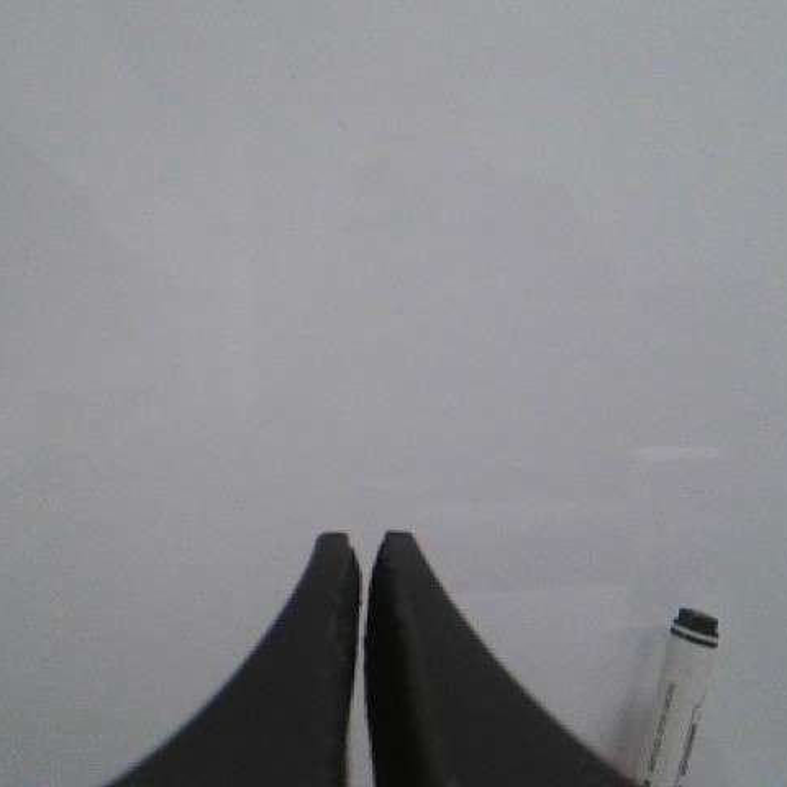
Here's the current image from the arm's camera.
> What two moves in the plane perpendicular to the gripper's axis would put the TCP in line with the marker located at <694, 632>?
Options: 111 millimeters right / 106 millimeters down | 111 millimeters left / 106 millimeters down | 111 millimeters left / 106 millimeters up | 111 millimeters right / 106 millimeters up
111 millimeters right / 106 millimeters down
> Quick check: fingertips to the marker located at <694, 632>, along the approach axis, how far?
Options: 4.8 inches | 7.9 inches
4.8 inches
